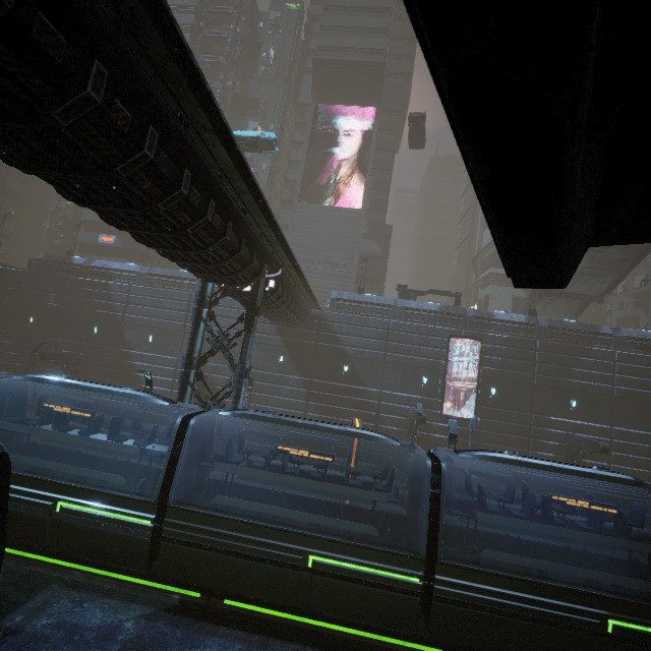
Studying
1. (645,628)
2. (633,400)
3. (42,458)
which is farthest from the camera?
(633,400)

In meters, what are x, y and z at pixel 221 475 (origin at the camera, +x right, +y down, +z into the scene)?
(-4.54, 6.53, 14.16)

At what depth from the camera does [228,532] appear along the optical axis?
9.98m

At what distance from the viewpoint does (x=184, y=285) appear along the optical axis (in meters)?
30.3

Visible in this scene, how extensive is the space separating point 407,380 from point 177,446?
20160mm

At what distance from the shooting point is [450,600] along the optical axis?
9258 millimetres

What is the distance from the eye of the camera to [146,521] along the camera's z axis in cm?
1022

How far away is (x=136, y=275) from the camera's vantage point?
30922 millimetres

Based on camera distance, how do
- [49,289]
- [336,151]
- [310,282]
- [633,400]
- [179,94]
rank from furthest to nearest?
1. [336,151]
2. [310,282]
3. [49,289]
4. [633,400]
5. [179,94]

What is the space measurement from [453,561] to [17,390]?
17209 millimetres

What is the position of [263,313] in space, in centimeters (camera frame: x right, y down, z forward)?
(-443, -84, 2341)

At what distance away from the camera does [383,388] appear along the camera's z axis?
2738 centimetres

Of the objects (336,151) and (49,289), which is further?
(336,151)

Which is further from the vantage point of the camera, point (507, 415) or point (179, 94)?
point (507, 415)

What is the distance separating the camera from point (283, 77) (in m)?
46.4

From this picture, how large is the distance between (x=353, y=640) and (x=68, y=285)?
117 ft

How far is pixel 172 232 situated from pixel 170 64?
3.91 m

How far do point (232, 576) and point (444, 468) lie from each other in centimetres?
726

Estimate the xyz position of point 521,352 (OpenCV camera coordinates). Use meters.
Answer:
(16.04, 2.21, 26.66)

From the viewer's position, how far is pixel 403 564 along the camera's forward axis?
9484 millimetres

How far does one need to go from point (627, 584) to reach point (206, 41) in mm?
68304

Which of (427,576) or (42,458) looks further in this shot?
(42,458)

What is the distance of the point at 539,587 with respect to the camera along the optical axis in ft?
29.9
